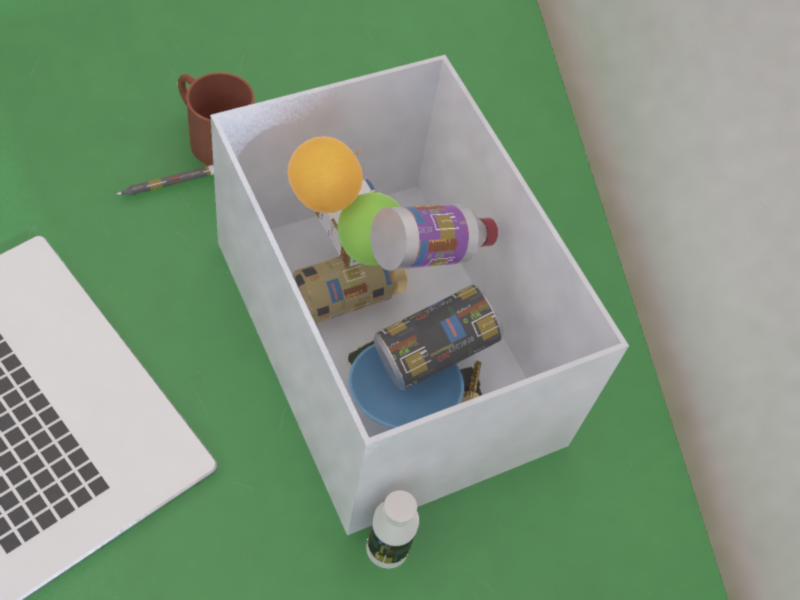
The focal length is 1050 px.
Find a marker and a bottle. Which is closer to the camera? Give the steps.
Marker: pixel (168, 180), depth ~ 124.4 cm
Bottle: pixel (429, 236), depth ~ 100.8 cm
Comparison: 100.8 < 124.4
Closer to the camera: bottle
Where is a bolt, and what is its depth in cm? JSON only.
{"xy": [473, 383], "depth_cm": 113.0}
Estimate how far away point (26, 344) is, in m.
1.108
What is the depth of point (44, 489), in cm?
102.7
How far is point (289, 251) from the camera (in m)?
1.219
